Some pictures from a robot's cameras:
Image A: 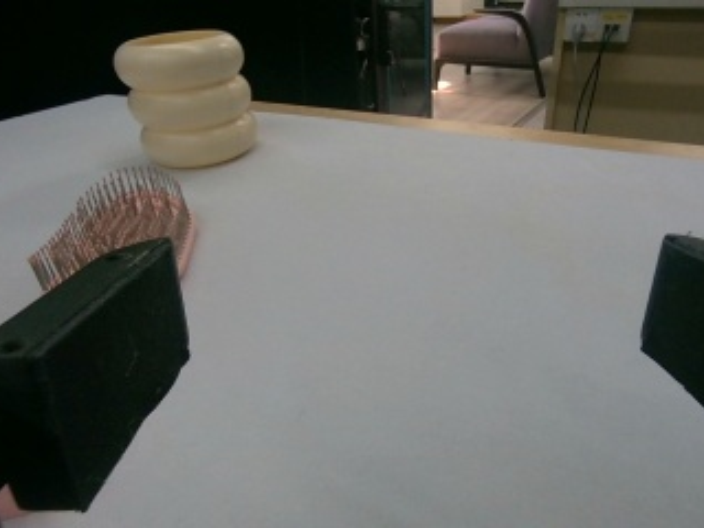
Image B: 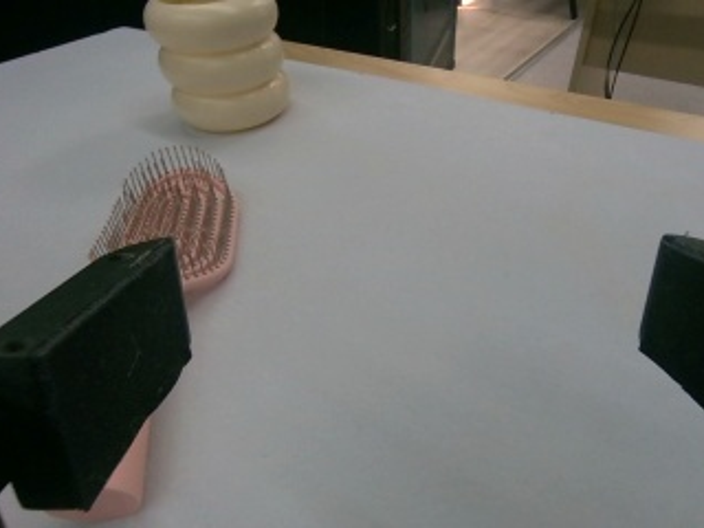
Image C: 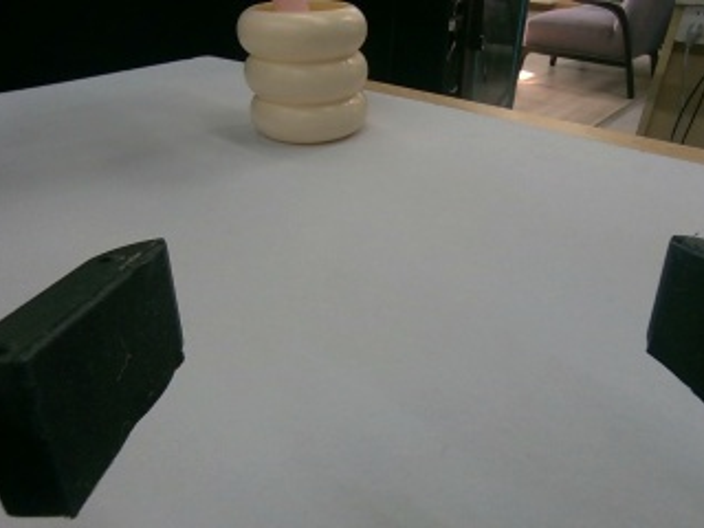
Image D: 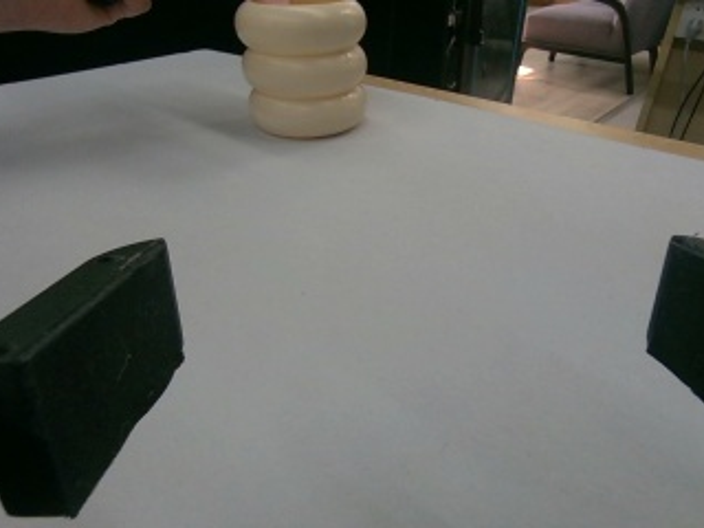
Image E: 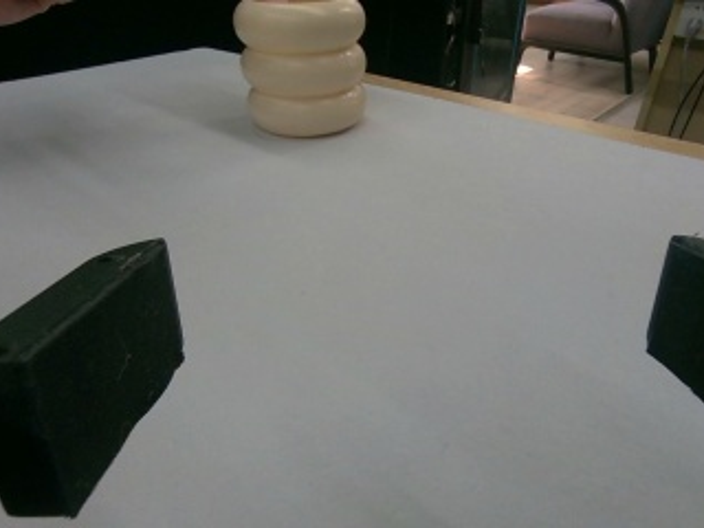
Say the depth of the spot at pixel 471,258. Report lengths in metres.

0.25

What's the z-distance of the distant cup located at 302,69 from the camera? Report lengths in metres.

0.36

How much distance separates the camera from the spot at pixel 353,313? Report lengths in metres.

0.22

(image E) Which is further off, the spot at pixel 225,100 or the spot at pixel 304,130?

spot at pixel 225,100

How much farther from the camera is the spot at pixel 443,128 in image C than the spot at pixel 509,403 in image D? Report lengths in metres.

0.26

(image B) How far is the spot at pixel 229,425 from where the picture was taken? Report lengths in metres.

0.21

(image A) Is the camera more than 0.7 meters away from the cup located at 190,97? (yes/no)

No.

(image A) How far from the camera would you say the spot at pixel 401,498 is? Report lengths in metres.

0.15

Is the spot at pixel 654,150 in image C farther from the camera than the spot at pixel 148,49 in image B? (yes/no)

No.

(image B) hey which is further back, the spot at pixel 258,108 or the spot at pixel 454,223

spot at pixel 258,108

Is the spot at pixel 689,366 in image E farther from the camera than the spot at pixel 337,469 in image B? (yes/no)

No.

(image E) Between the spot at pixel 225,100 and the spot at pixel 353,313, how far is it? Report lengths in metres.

0.36

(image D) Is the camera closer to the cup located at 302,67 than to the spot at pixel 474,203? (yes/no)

No.

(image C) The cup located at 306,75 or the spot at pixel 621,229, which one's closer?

spot at pixel 621,229

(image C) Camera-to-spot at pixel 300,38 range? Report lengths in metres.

0.35

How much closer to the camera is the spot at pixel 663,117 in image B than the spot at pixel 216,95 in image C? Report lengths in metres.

0.11

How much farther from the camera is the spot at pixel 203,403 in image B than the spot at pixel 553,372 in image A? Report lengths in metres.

0.03

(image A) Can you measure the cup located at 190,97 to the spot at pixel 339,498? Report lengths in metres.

0.34

